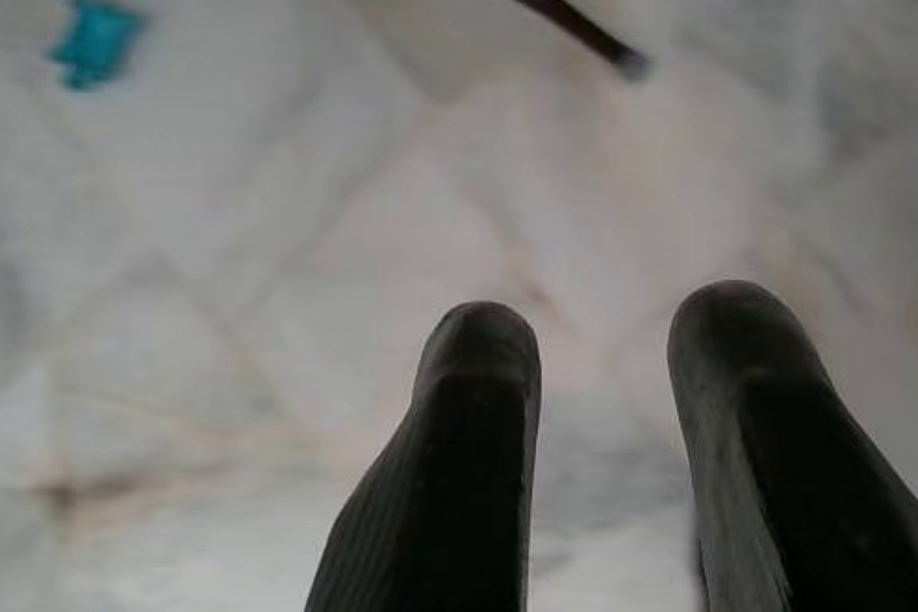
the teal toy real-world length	97 millimetres
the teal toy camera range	763 millimetres
